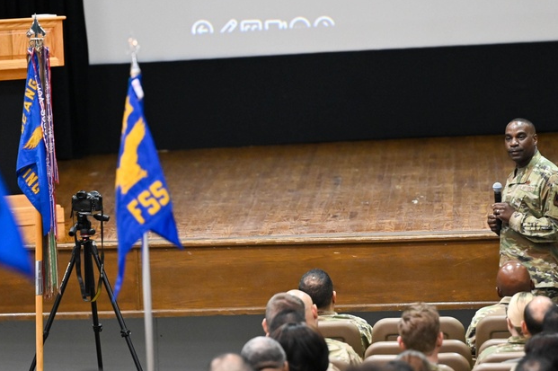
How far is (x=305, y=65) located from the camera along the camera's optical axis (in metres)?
19.7

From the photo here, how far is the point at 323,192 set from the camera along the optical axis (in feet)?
56.0

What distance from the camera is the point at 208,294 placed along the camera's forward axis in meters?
14.5

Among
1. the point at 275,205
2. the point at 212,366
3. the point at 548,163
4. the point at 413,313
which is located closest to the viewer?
the point at 212,366

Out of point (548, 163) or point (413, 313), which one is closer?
point (413, 313)

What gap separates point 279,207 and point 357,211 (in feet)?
2.23

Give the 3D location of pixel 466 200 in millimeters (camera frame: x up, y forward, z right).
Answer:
(-106, 16021, 1301)

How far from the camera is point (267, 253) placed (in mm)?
14554

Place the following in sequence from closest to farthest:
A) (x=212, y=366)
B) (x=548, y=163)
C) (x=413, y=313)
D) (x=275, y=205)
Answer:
(x=212, y=366), (x=413, y=313), (x=548, y=163), (x=275, y=205)

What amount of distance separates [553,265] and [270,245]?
238cm

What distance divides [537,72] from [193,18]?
2.89 metres

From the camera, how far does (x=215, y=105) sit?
19970 millimetres

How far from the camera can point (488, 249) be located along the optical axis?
14161 millimetres

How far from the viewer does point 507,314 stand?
33.4ft

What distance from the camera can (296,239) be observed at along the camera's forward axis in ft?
47.7

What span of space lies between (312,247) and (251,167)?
4238 millimetres

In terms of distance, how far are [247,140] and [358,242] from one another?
573cm

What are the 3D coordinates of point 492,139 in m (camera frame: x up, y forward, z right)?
(0.38, 19.16, 1.77)

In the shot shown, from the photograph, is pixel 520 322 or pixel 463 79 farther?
pixel 463 79

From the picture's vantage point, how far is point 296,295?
33.0 feet

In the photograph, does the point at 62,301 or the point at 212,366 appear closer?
the point at 212,366

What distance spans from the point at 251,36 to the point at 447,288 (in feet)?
18.0

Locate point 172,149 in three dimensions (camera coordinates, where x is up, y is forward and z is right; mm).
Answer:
(313, 20090, -930)
